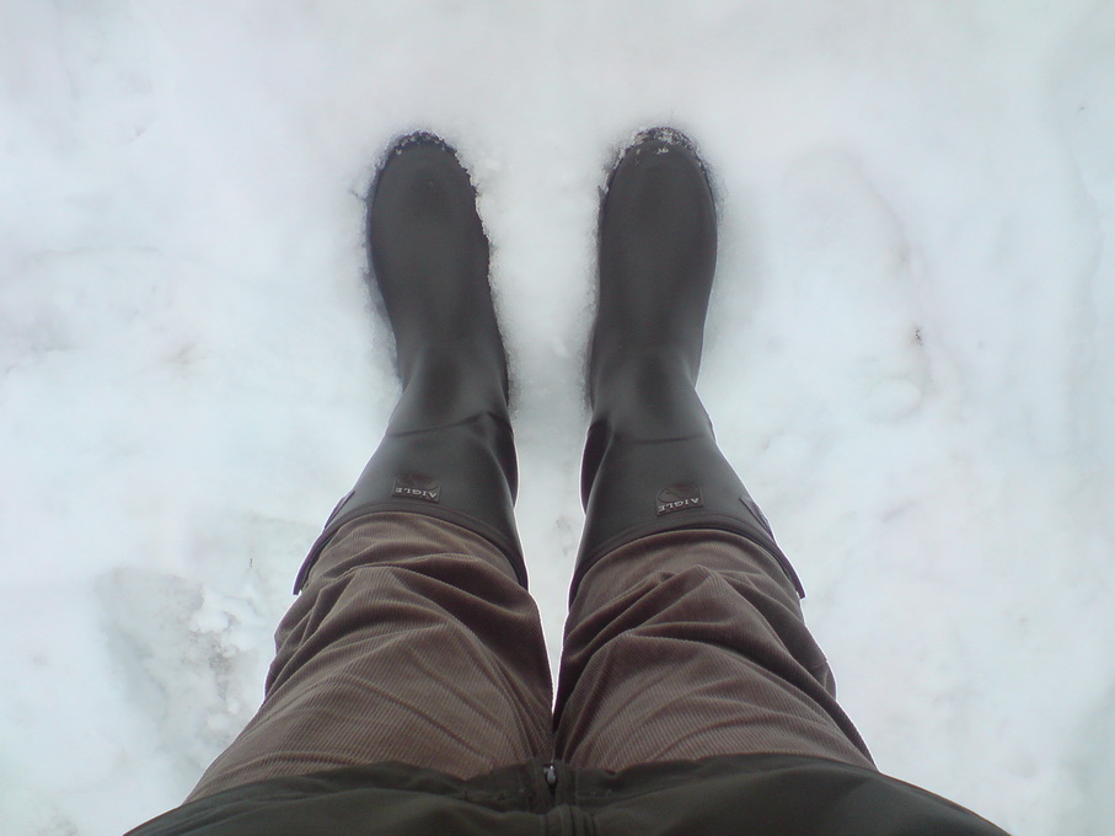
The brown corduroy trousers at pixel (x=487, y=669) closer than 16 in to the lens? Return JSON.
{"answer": false}
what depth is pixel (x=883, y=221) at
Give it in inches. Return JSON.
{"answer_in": 37.8}
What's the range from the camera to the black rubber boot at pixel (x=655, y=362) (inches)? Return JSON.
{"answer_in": 36.8}
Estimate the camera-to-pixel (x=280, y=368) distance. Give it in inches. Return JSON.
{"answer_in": 36.7}
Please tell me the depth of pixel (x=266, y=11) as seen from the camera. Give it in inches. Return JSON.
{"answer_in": 37.9}
